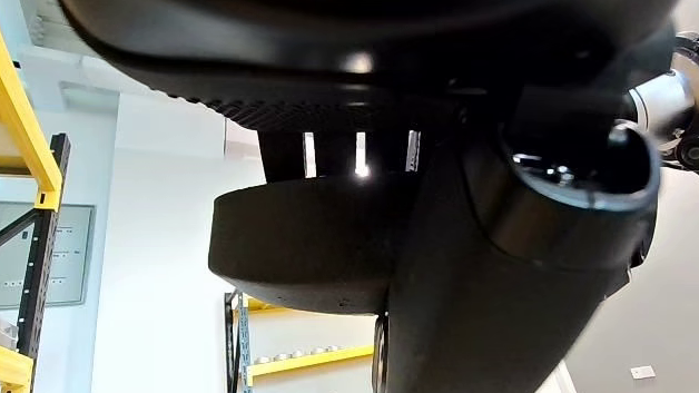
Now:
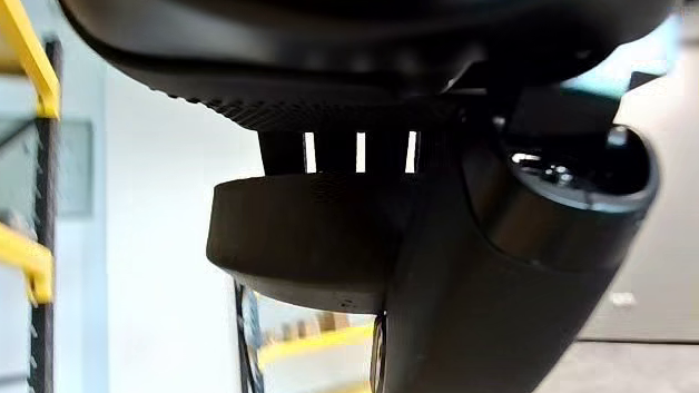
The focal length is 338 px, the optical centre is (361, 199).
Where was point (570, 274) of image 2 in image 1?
on the gripper
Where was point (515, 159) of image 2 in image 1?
on the gripper
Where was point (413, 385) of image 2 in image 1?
on the gripper
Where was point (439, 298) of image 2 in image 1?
on the gripper
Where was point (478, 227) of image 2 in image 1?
on the gripper
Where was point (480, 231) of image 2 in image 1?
on the gripper
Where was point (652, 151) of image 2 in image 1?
on the gripper
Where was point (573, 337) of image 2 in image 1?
on the gripper
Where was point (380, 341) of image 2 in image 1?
on the gripper
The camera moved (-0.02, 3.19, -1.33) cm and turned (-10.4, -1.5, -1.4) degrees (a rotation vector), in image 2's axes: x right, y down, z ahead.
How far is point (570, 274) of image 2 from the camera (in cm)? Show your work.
Match in image 1: it moves with the camera, so can't triangulate
Depth: about 6.6 cm
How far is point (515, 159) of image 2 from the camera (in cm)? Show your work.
Match in image 1: it moves with the camera, so can't triangulate
Depth: about 6.0 cm
